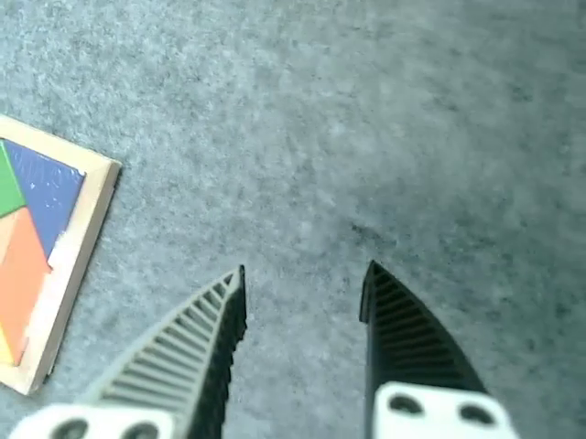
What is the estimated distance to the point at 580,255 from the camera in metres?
0.168

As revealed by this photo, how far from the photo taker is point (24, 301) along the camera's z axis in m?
0.208

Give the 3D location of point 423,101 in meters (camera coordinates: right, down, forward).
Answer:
(0.056, -0.052, 0.177)

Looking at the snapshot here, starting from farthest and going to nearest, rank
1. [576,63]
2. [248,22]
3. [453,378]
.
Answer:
[248,22] → [576,63] → [453,378]

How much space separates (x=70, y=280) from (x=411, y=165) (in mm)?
171

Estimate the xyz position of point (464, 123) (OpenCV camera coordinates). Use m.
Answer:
(0.072, -0.041, 0.173)

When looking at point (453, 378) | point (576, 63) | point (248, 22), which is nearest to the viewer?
point (453, 378)

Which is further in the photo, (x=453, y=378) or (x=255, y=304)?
(x=255, y=304)

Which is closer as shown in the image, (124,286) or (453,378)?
(453,378)

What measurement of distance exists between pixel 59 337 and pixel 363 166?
174 mm

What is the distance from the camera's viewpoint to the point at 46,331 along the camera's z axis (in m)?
0.207

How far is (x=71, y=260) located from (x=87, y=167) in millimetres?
46

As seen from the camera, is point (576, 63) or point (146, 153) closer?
point (576, 63)

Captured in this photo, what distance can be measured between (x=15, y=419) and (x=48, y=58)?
0.189m

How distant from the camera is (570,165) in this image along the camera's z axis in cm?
16.7

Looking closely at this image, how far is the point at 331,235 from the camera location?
0.185m

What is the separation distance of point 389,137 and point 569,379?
12.5 cm

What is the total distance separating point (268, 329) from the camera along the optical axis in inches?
7.54

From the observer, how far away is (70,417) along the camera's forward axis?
7.3cm

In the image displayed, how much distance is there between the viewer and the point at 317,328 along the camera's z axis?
18.8cm

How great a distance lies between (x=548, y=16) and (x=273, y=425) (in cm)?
21.2

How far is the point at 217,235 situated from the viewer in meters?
0.194

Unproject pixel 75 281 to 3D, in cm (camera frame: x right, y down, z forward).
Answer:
(-10.8, 2.9, 20.7)
